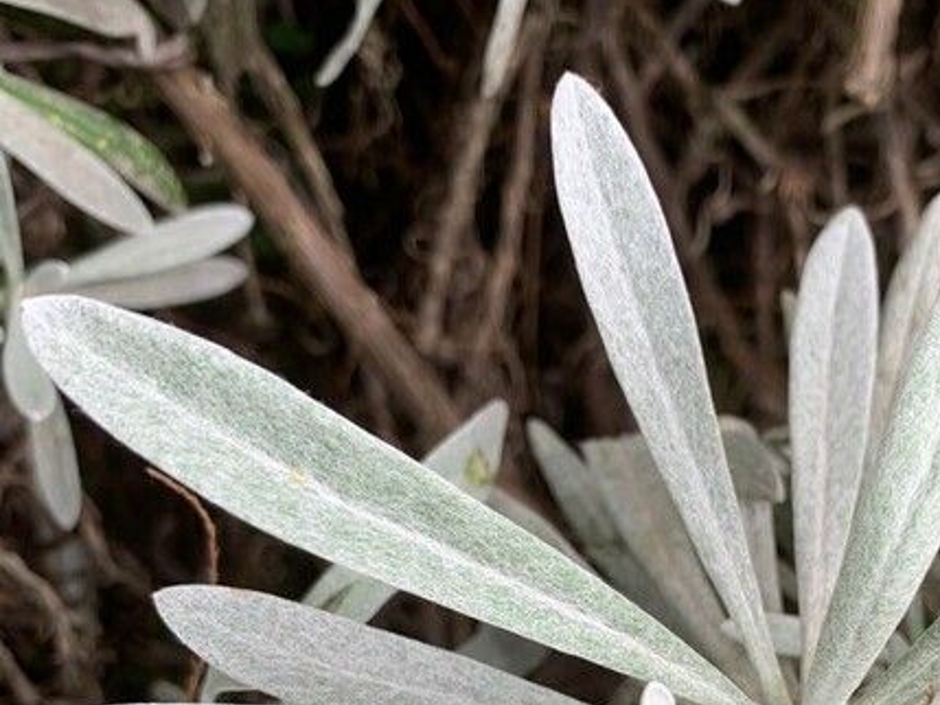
1. Range to the narrow lanceolate leaf seen at (x=347, y=495)? Report lengths in inches. Tell me briefly.
Close to 9.3 inches.
2. the thin brown stick seen at (x=312, y=248) how wide
Report lengths in inches. Tell me briefly.
Roughly 0.3 inches.
3. distance camera the thin brown stick seen at (x=312, y=248)
Report lengths in inches. Tell me briefly.
13.2 inches, roughly.
